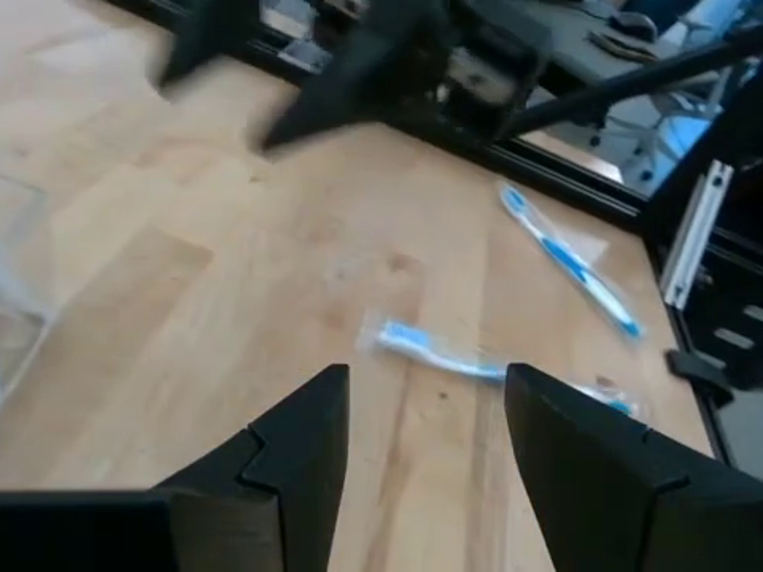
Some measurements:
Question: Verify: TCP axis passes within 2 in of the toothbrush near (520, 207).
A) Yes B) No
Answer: B

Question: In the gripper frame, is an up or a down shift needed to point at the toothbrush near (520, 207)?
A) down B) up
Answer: A

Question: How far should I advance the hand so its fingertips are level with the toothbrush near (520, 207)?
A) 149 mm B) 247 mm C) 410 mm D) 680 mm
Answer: C

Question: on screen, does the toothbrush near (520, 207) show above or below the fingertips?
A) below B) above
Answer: B

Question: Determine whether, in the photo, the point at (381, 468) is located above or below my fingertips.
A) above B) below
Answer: B

